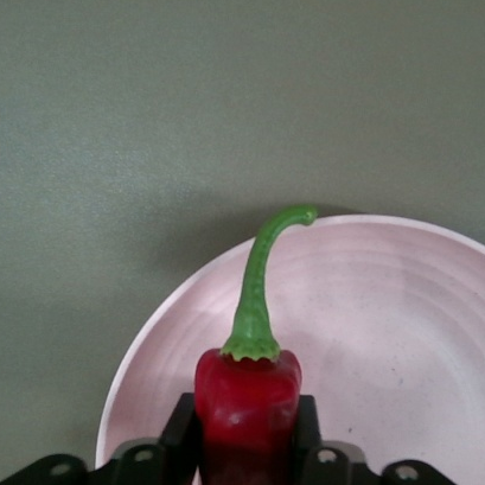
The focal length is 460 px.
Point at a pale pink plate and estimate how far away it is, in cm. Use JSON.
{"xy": [441, 361], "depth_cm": 19.6}
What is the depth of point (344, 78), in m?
0.192
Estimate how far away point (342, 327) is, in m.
0.193
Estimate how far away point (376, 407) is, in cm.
19.7
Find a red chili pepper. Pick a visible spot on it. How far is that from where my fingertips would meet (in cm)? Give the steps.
Where the fingertips would meet: at (246, 438), depth ≈ 16.4 cm
Red chili pepper: at (246, 378), depth ≈ 13.8 cm
Ahead = object depth - fingertip depth = 13.8 - 16.4 = -2.6 cm
Right of the fingertips ≈ 0.2 cm
Down from the fingertips ≈ -2.8 cm
Distance = √(ahead² + right² + down²) = √((-2.6)² + 0.2² + (-2.8)²) = 3.8 cm
